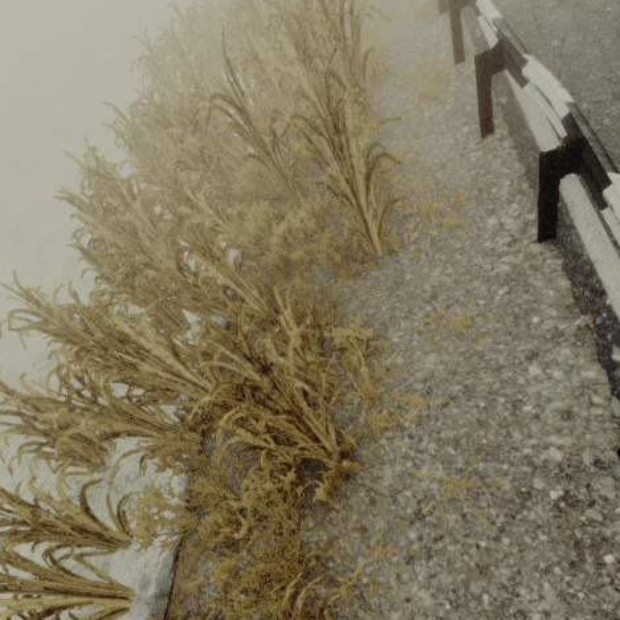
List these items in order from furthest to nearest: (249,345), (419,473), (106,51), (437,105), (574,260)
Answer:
(106,51), (437,105), (574,260), (419,473), (249,345)

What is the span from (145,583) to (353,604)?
2201 mm

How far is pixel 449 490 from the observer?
2868 millimetres

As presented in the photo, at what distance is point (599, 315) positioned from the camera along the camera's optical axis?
3284 mm

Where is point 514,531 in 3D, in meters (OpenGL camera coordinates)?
(1.30, -1.42, -2.65)

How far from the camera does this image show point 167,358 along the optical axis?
369cm

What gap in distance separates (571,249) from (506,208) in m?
0.88

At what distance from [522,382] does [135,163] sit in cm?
710

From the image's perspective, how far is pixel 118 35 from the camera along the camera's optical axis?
25830 mm

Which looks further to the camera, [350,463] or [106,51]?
[106,51]

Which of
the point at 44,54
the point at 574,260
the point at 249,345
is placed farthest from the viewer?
the point at 44,54

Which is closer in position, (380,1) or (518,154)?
(518,154)

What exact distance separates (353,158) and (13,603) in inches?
175

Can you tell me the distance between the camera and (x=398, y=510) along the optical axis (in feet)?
9.73

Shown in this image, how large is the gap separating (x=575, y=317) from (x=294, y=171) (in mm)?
3661

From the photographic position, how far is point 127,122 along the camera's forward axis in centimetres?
827

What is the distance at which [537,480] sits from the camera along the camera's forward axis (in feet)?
9.18

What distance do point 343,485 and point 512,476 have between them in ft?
3.89

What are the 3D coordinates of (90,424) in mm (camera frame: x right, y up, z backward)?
(-1899, -1000, -3479)

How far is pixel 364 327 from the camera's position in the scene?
392cm

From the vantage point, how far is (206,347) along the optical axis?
458cm

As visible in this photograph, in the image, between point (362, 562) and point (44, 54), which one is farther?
point (44, 54)

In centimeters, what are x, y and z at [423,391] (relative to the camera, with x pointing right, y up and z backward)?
(90, -67, -342)
